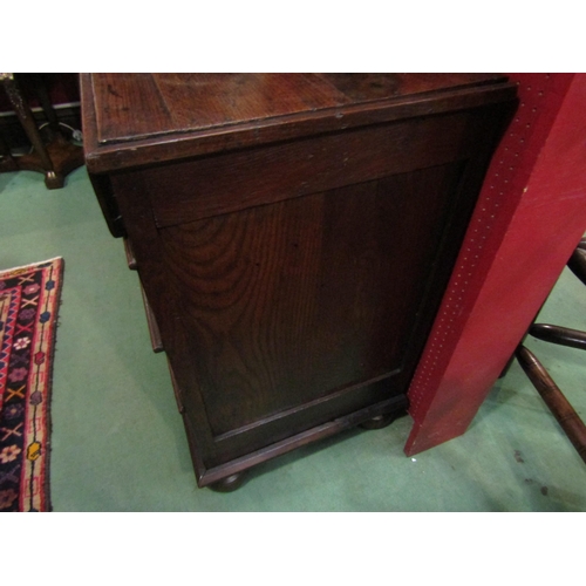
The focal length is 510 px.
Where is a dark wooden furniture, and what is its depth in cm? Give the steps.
Position in the image: (290, 236)
Edges: (198, 482), (349, 74)
Span in the image = sqrt((349 - 198)^2 + (482 - 74)^2) = 435 px
Actual span ≈ 71.2 cm
Depth = focal length * actual span / span in the image = 510 * 71.2 / 435 = 83.5 cm
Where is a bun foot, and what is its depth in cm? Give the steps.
Position in the image: (229, 483)
Edges: (211, 489), (245, 477)
Span in the image = sqrt((245 - 211)^2 + (489 - 477)^2) = 36 px
Actual span ≈ 8.9 cm
Depth = focal length * actual span / span in the image = 510 * 8.9 / 36 = 126.1 cm
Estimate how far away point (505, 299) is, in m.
0.990
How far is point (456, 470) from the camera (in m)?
1.345
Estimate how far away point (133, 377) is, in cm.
157.8
